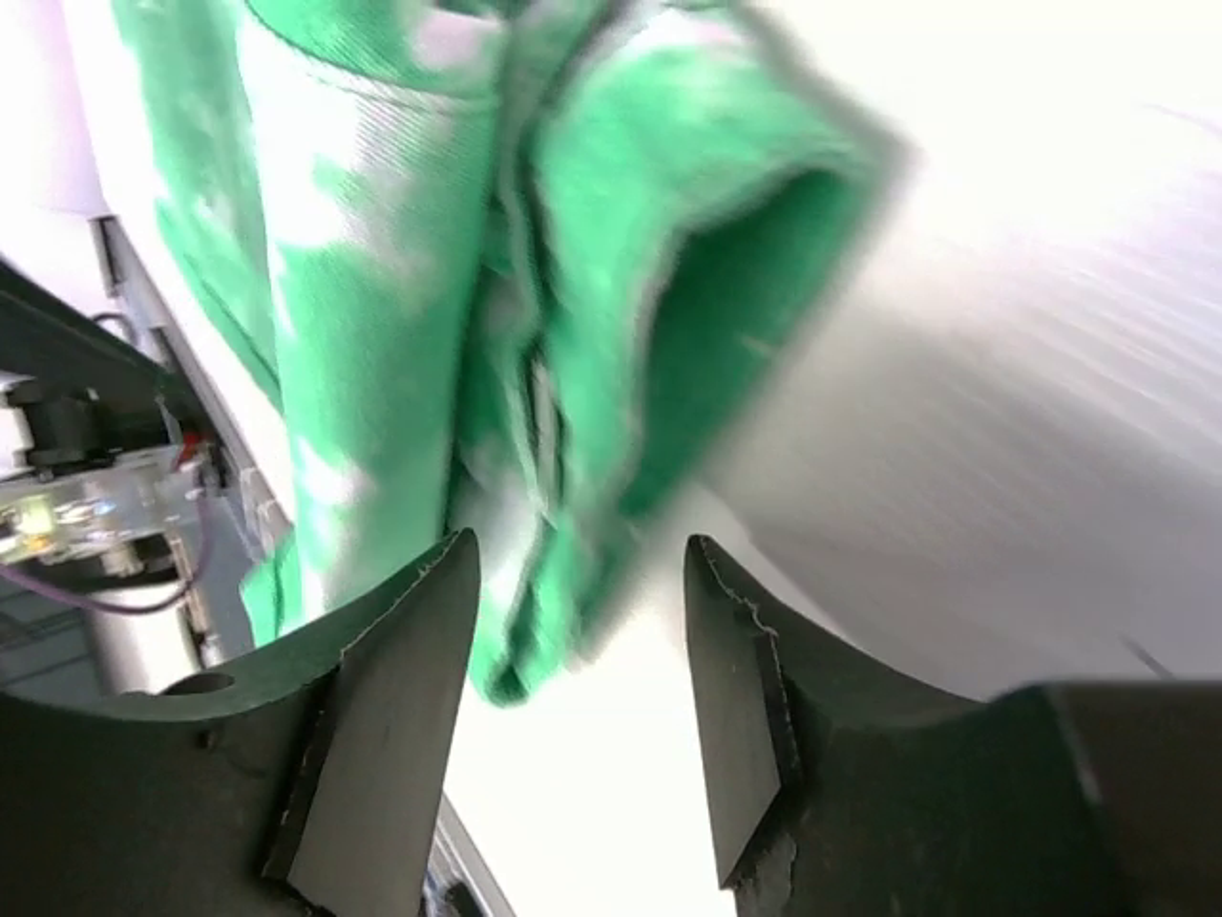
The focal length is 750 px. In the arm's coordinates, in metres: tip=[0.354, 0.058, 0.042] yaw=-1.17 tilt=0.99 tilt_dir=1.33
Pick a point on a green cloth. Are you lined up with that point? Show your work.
Green cloth: pixel (510, 247)
Spot straight below the gripper: (692, 513)
Offset right in the picture ≈ -0.013 m
Offset up in the picture ≈ 0.057 m
Picture right, in the arm's axes = (cos(yaw), sin(yaw)) = (cos(-1.17), sin(-1.17)) = (0.390, -0.921)
Picture up, in the arm's axes = (-sin(yaw), cos(yaw)) = (0.921, 0.390)
Move = offset right × picture right + offset up × picture up = -0.013 × (0.390, -0.921) + 0.057 × (0.921, 0.390) = (0.047, 0.034) m
Target = tip + move = (0.354, 0.058) + (0.047, 0.034) = (0.401, 0.092) m
Length of the move = √(0.047² + 0.034²) = 0.058 m
Lined up (within 0.02 m)? 0.058 ≥ 0.02, so no
